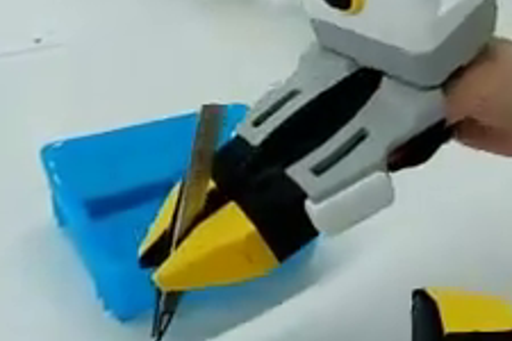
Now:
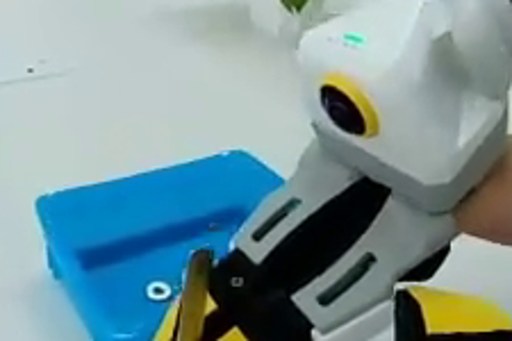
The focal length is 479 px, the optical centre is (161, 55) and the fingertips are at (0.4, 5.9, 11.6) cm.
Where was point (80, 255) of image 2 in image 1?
[86, 204]
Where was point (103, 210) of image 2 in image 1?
[109, 159]
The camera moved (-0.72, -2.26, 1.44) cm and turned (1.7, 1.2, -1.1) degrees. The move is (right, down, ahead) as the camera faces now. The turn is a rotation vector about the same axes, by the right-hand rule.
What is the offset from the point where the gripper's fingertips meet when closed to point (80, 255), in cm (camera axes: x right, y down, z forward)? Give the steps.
Match in image 1: (86, 204)
Lens distortion: too large to triangulate
Depth ≈ 30.1 cm
Right of the camera ≈ -5.5 cm
Down from the camera ≈ 13.5 cm
From the fingertips = (right, down, depth) − fingertips = (-5.5, 13.5, 30.1) − (0.4, 5.9, 11.6) = (-5.9, 7.6, 18.5) cm
Would closing now pinch that exact spot? no
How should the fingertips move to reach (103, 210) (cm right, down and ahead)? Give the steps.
Match in image 1: (109, 159)
Lens distortion: too large to triangulate
Depth ≈ 30.6 cm
Right of the camera ≈ -3.9 cm
Down from the camera ≈ 10.3 cm
From the fingertips = (right, down, depth) − fingertips = (-3.9, 10.3, 30.6) − (0.4, 5.9, 11.6) = (-4.3, 4.4, 19.0) cm
Would closing now pinch that exact spot? no
